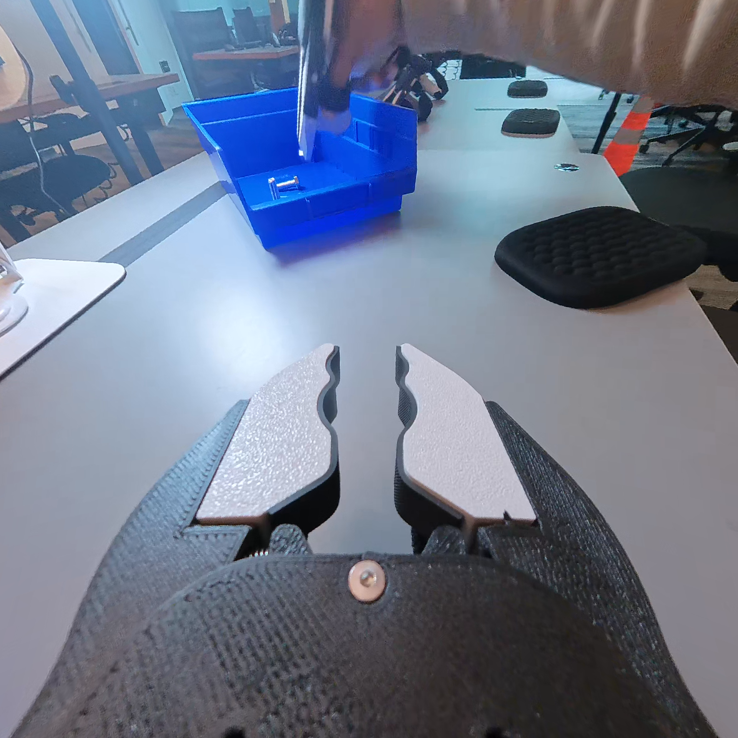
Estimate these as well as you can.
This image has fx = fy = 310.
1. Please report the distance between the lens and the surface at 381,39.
29.3 centimetres.
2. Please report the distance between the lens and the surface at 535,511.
6.5 centimetres.
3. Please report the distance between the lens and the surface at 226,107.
46.4 centimetres.
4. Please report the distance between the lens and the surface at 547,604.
4.7 centimetres.
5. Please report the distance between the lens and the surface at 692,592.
13.8 centimetres.
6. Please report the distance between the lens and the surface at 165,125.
414.3 centimetres.
